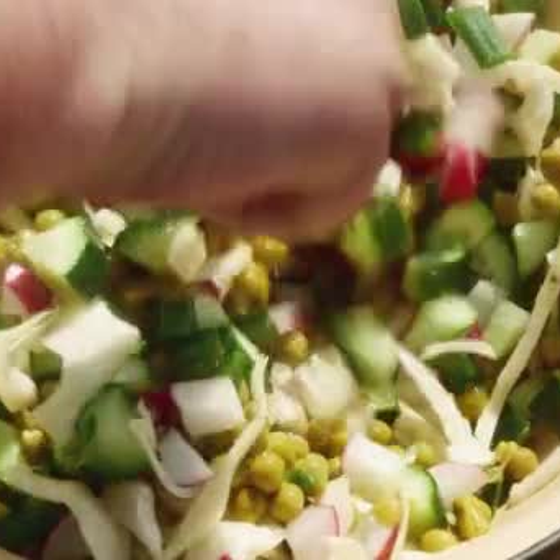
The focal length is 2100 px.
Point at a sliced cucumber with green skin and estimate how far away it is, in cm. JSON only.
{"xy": [369, 354], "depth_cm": 50.5}
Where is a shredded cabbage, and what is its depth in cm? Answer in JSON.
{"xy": [534, 325], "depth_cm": 50.9}
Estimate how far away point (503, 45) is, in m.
0.535
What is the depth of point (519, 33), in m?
0.549
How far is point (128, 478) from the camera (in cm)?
47.6
